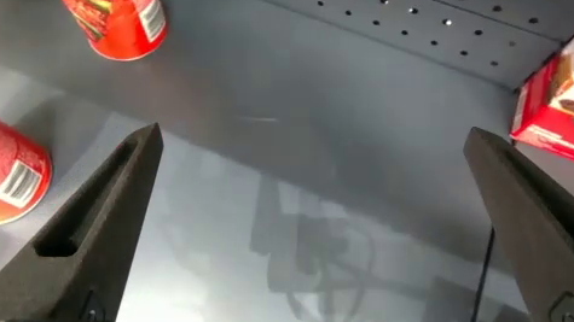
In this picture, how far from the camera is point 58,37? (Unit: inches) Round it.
14 in.
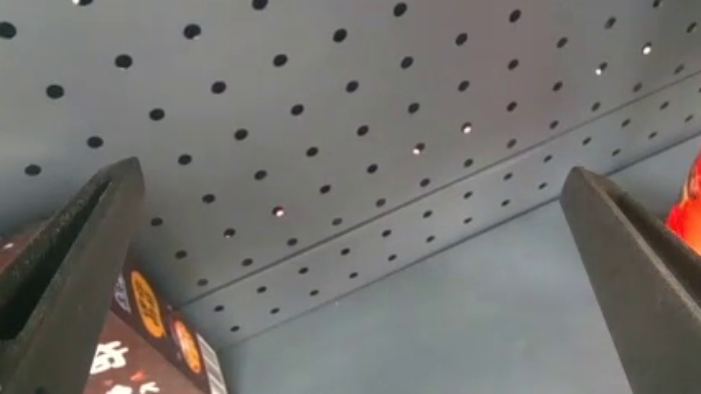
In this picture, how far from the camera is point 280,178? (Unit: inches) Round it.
9 in.
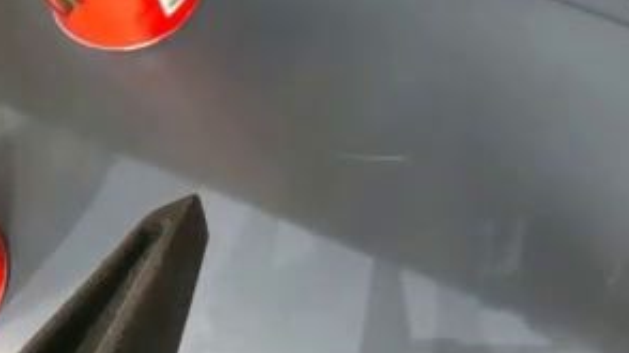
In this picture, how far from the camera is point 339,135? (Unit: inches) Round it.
13 in.
